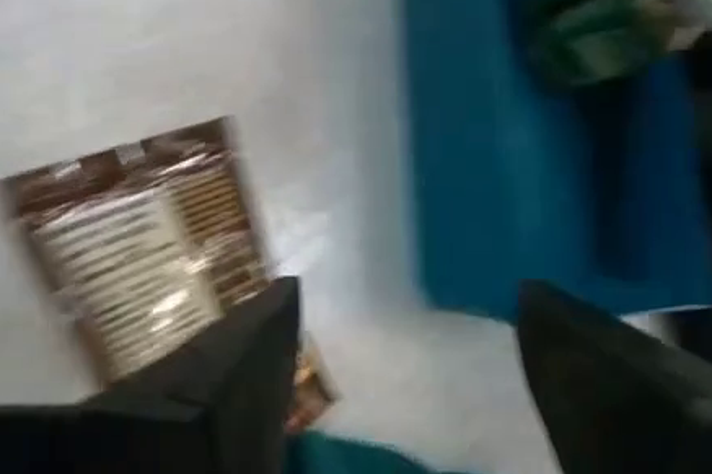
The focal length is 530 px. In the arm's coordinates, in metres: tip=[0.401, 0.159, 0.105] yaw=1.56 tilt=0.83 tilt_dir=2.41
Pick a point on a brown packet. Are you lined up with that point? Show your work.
Brown packet: at (131, 214)
Going straight down, the gripper lands at: (223, 321)
Gap right in the picture ≈ -0.036 m
Gap up in the picture ≈ 0.036 m
Picture right, in the arm's axes = (cos(yaw), sin(yaw)) = (cos(1.56), sin(1.56)) = (0.011, 1.000)
Picture up, in the arm's axes = (-sin(yaw), cos(yaw)) = (-1.000, 0.011)
Move = gap right · picture right + gap up · picture up = -0.036 · (0.011, 1.000) + 0.036 · (-1.000, 0.011) = (-0.036, -0.036) m
Goal = tip + move = (0.401, 0.159) + (-0.036, -0.036) = (0.365, 0.123) m
Length of the move = √((-0.036)² + (-0.036)²) = 0.051 m
Lined up (within 0.02 m)? 0.051 ≥ 0.02, so no
